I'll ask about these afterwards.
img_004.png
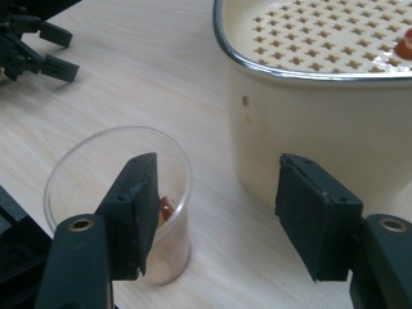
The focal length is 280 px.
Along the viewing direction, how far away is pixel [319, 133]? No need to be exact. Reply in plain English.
Roughly 132 mm.
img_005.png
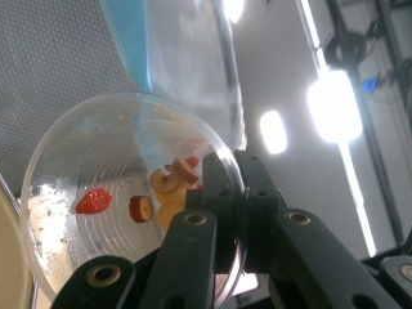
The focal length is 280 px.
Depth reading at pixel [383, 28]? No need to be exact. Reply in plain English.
Approximately 2551 mm.
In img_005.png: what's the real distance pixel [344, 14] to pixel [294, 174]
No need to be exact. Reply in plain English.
They're about 1506 mm apart.
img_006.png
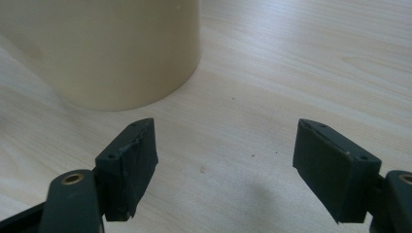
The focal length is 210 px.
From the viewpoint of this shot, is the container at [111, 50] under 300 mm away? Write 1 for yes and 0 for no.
1
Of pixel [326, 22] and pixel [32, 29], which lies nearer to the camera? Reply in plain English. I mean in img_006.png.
Pixel [32, 29].
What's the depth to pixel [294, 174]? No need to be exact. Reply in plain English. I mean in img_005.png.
Maybe 2634 mm.
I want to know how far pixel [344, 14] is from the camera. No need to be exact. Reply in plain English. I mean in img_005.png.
Approximately 2506 mm.
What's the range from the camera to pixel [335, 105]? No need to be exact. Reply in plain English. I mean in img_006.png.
Maybe 162 mm.
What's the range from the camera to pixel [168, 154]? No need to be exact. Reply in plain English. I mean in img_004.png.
About 157 mm from the camera.
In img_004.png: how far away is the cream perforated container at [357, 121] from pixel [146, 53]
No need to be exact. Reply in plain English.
That's roughly 305 mm.
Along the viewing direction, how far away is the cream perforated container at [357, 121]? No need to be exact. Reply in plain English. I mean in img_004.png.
Roughly 122 mm.
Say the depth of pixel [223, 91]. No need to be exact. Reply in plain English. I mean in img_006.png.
About 169 mm.
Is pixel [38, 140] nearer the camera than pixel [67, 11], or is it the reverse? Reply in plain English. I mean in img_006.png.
That would be pixel [67, 11].
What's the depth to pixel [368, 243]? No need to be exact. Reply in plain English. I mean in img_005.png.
2747 mm or so.
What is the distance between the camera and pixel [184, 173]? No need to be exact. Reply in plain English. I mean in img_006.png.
Approximately 136 mm.
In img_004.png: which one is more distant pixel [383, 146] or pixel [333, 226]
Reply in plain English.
That's pixel [383, 146].
